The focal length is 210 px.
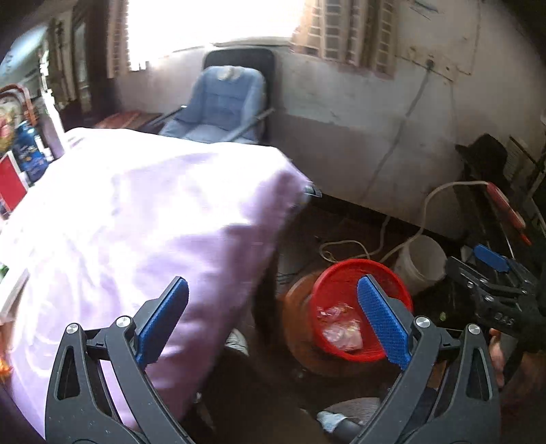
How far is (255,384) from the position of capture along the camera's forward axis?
65.8cm

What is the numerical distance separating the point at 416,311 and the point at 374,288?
1063mm

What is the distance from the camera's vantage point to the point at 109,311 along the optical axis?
0.131m

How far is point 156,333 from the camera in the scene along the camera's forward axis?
2.69 inches

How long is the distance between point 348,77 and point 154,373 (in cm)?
102.3

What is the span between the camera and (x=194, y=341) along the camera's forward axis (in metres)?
0.134

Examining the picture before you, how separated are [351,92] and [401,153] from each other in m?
0.373

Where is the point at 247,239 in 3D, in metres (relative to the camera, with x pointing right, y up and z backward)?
(-0.024, -0.019, -0.195)

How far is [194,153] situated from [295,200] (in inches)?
6.12

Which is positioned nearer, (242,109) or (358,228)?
(242,109)

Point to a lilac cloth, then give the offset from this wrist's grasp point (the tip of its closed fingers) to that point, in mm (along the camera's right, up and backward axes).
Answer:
[137,222], offset (-152, 32, -69)

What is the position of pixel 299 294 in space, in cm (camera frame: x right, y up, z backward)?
(7.2, -20.7, -55.9)

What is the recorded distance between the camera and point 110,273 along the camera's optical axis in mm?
157

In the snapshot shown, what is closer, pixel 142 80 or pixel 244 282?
pixel 244 282

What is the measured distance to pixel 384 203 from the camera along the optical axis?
1.048 metres

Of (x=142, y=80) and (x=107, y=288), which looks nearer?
(x=107, y=288)

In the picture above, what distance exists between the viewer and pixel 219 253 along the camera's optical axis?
0.176 meters

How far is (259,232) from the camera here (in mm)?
206
